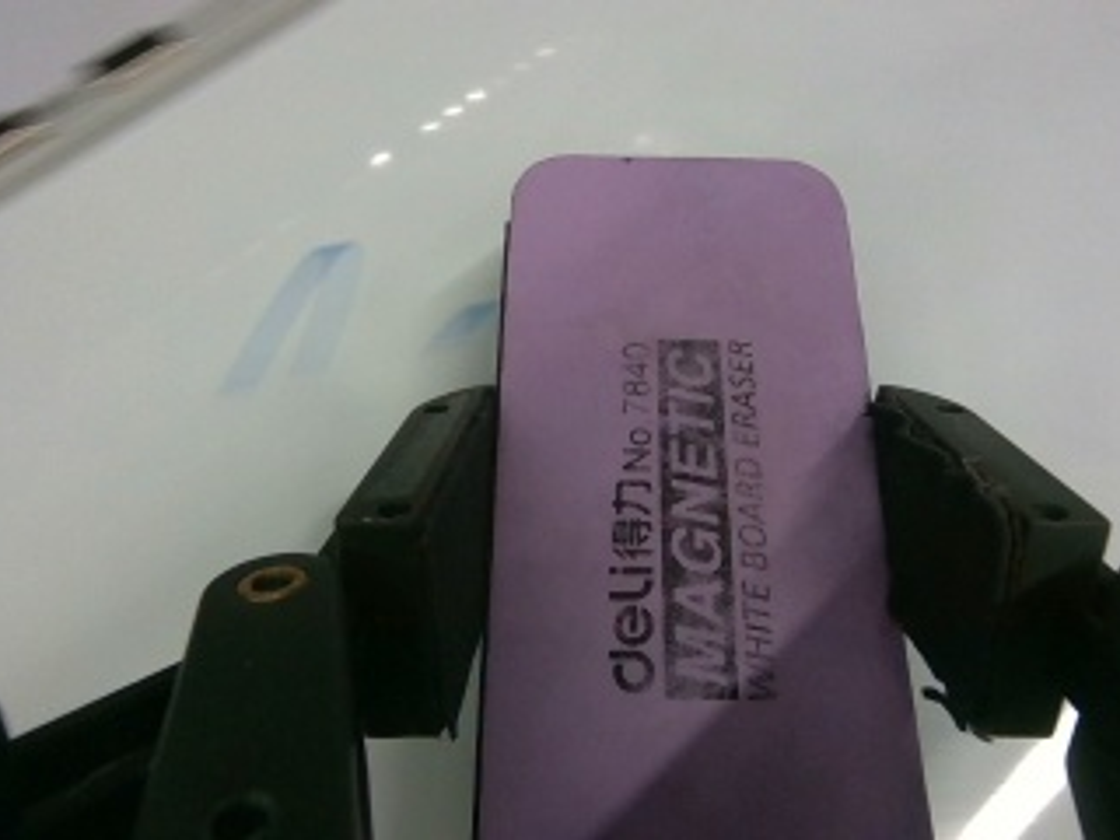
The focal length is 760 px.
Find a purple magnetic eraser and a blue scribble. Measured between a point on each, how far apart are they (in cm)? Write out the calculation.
Purple magnetic eraser: pixel (698, 691), depth ≈ 7.9 cm
Blue scribble: pixel (320, 281), depth ≈ 14.5 cm
Gap across the image ≈ 8.5 cm
Depth gap = 14.5 - 7.9 = 6.6 cm
Total distance = sqrt(gap across the image^2 + depth gap^2) = sqrt(8.5^2 + 6.6^2) = 10.8 cm
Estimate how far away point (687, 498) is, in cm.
8.7
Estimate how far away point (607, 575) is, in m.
0.08
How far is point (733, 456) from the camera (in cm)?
8.9
